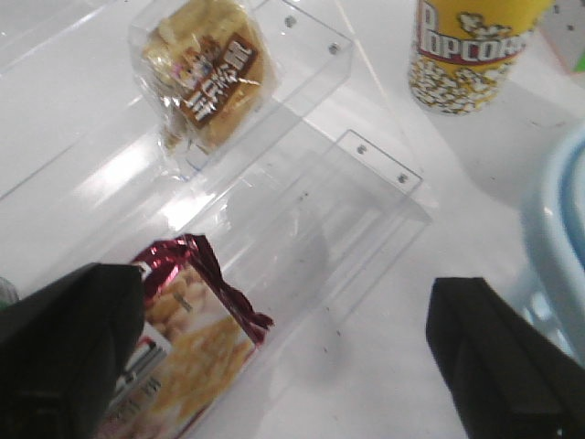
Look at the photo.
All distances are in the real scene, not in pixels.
[request] What's the as-the-crow-flies distance from pixel (365, 190) to pixel (82, 421)? Tell me briefly.
[reply] About 349 millimeters apart.
[request] Is pixel (365, 190) at less than 600 millimeters from the camera? Reply YES or NO.
[reply] YES
[request] If you measured straight from pixel (557, 44) to pixel (453, 289) with a ruler, what would you get? Tell me briefly.
[reply] Best guess: 465 millimeters.
[request] Determine the additional camera distance of pixel (166, 43) over pixel (453, 289). Tell me briefly.
[reply] I'd say 154 millimeters.
[request] Pixel (84, 132) is how far from pixel (166, 43)? Tell me briefly.
[reply] Approximately 241 millimeters.
